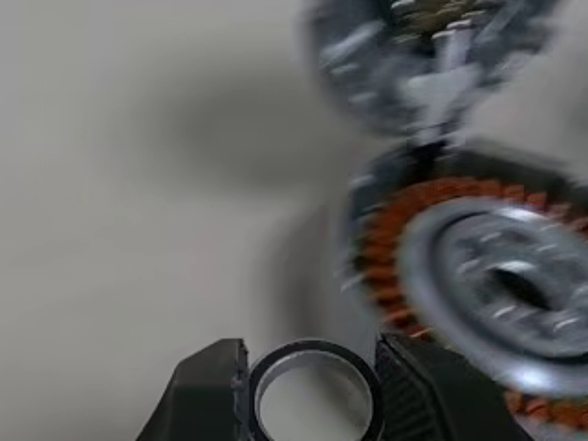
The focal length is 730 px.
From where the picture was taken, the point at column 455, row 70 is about 16.2 centimeters away.
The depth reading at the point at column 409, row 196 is 16.3 centimeters.
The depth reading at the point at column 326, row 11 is 13.3 centimeters.
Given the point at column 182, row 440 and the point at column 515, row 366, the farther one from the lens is the point at column 515, row 366.
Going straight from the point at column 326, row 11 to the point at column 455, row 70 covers 4.0 centimeters.
